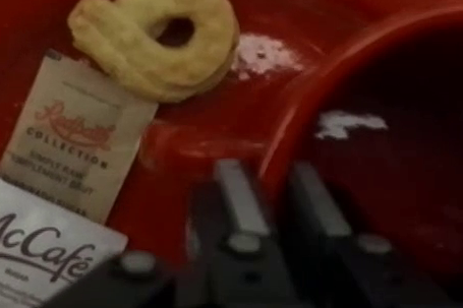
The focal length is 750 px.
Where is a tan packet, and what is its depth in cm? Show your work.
Location: (84, 119)
Edge pixels: (48, 199), (104, 74)
Span in the image = √((104 - 48)² + (199 - 74)²) = 137 px
True span ≈ 4.6 cm
Distance = focal length · true span / span in the image = 750 · 4.6 / 137 = 25.2 cm
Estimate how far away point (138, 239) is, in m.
0.25
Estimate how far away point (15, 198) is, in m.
0.24
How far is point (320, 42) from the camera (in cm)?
24.8
